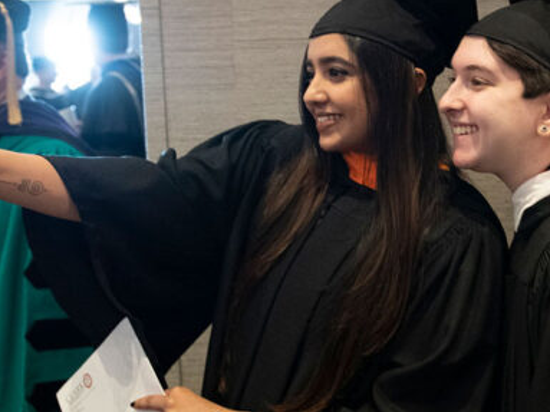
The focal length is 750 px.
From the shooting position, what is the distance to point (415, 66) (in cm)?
145

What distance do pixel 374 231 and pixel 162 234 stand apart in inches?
17.0

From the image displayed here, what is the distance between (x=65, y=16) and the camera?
15.7 meters

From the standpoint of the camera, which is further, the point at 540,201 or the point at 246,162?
the point at 246,162

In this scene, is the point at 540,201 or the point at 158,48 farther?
the point at 158,48

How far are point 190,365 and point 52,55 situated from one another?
14830 millimetres

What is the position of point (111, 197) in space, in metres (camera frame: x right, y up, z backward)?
(-0.33, 0.02, -1.48)

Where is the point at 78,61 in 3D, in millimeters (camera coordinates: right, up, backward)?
(-4350, 3215, -16273)

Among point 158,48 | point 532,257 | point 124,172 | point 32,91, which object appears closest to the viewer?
point 532,257

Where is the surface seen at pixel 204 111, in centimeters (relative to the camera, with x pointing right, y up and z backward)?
(-22, 30, -234)

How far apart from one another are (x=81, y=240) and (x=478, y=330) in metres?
0.79

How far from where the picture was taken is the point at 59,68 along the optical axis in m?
16.1

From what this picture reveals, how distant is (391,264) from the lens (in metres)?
1.35

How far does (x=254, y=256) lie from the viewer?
1.53 metres

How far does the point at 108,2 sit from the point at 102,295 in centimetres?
301

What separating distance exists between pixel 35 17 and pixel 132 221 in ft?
51.1

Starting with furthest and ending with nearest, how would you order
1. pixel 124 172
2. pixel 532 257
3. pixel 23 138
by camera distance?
pixel 23 138 > pixel 124 172 > pixel 532 257

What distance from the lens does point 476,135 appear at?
1342 mm

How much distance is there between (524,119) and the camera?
131cm

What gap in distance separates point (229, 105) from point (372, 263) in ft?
3.67

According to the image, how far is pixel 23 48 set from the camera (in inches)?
77.6

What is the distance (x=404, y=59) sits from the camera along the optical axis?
1.42m

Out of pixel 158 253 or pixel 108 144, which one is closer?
pixel 158 253
